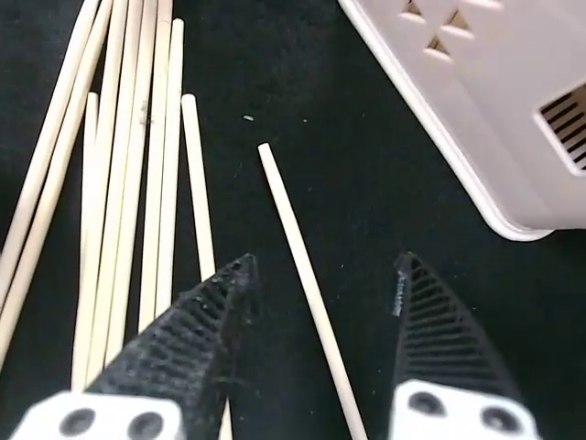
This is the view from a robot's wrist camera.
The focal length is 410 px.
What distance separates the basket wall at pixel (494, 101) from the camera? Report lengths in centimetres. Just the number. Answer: 14
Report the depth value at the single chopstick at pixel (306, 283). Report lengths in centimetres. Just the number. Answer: 17
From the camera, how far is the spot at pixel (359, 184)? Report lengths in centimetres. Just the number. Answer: 17
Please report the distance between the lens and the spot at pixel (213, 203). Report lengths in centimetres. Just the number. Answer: 17
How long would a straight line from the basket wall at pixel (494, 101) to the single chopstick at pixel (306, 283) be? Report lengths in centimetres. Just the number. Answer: 9
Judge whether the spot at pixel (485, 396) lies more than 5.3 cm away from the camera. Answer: Yes
